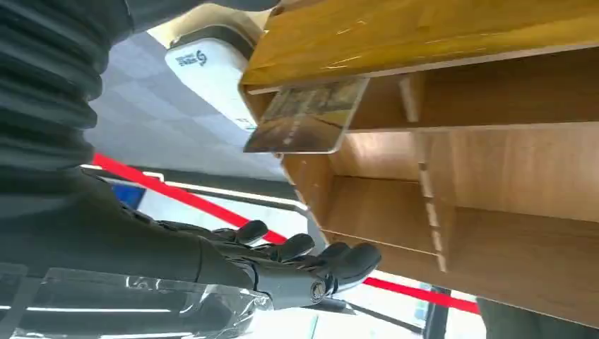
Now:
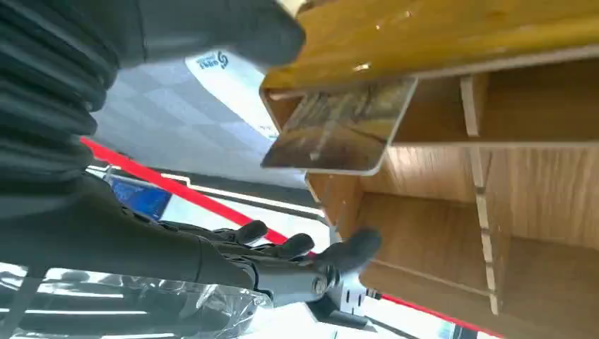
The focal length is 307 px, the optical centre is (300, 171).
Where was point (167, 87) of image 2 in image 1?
[135, 80]
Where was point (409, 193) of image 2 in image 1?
[372, 175]
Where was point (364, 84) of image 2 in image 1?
[326, 81]
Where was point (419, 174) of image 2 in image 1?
[380, 157]
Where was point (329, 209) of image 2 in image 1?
[303, 192]
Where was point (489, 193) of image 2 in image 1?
[431, 168]
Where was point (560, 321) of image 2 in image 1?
[492, 273]
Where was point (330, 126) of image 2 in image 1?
[299, 116]
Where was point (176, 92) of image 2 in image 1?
[146, 85]
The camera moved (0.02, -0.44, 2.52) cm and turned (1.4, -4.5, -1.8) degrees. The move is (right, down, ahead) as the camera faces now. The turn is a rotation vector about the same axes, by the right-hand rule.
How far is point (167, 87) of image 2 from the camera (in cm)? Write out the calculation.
Match in image 1: (135, 80)
Lens distortion: small
With the camera's turn undone = (135, 80) rotated by (-1.4, 4.5, 1.8) degrees = (169, 87)
Shift in x = 169 - 167 = 2 px, too small to triangulate
Depth by eye ≈ 222.8 cm
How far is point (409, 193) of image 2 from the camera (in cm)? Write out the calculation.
Match in image 1: (372, 175)
Lens distortion: small
With the camera's turn undone = (372, 175) rotated by (-1.4, 4.5, 1.8) degrees = (398, 185)
Shift in x = 398 - 409 = -11 px
Pixels from centre = 398 - 300 = 98 px
Depth = (focal length × move right - pixels from centre × move ahead) / shift = (307 × 0.02 - 98 × 2.52) / (-11) = (6.14 - 246.96) / (-11) = -240.82 / (-11) = 21.9 cm
